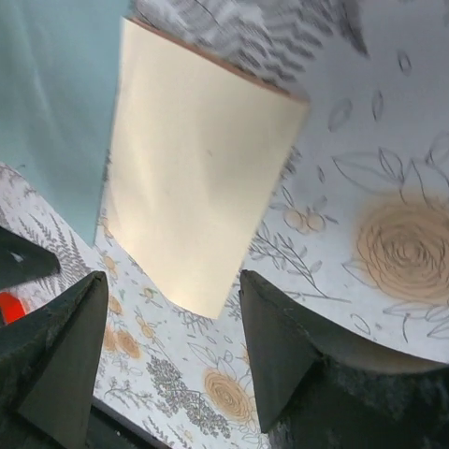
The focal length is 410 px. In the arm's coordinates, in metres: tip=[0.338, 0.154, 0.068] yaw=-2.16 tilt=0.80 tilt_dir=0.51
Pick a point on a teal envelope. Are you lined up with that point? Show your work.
Teal envelope: pixel (32, 49)
Spot straight below the gripper: (265, 216)
Error right in the image ≈ -0.182 m
Error up in the image ≈ 0.059 m
Image right, in the arm's axes = (cos(yaw), sin(yaw)) = (cos(-2.16), sin(-2.16)) = (-0.556, -0.831)
Image up, in the arm's axes = (-sin(yaw), cos(yaw)) = (0.831, -0.556)
Move = error right * image right + error up * image up = -0.182 * (-0.556, -0.831) + 0.059 * (0.831, -0.556) = (0.150, 0.118) m
Target = tip + move = (0.338, 0.154) + (0.150, 0.118) = (0.488, 0.272) m
Length of the move = sqrt(0.150^2 + 0.118^2) = 0.191 m
Lined up (within 0.02 m)? 0.191 >= 0.02, so no
